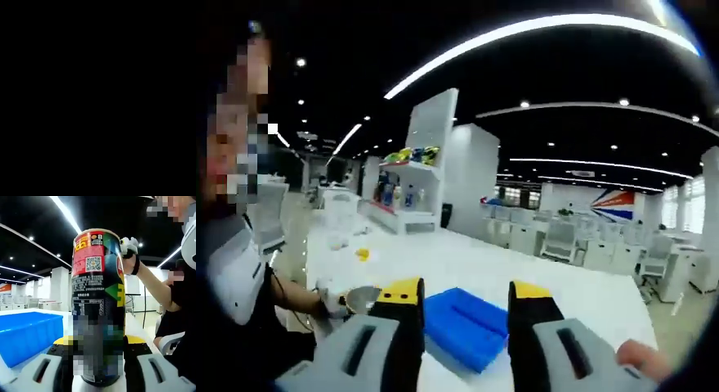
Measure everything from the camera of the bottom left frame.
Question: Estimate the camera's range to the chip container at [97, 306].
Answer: I'd say 7.9 centimetres.

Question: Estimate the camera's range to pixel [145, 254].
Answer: I'd say 313.6 centimetres.

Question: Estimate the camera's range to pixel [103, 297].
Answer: I'd say 7.9 centimetres.

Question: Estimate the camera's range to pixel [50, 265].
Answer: I'd say 405.1 centimetres.

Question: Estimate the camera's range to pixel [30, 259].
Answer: I'd say 292.9 centimetres.

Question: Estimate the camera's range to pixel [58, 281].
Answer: I'd say 416.5 centimetres.

